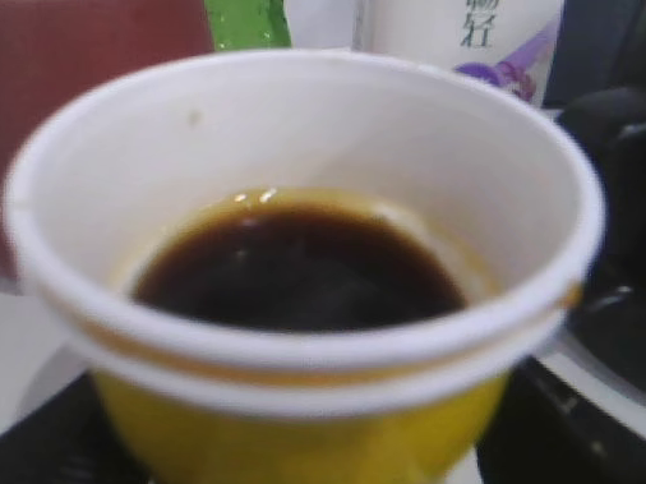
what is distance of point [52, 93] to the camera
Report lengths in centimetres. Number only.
14.0
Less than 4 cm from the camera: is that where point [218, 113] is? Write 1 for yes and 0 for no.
0
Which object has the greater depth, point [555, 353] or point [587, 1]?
point [587, 1]
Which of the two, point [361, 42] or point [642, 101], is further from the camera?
point [361, 42]
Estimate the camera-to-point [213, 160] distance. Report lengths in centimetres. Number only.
10.6
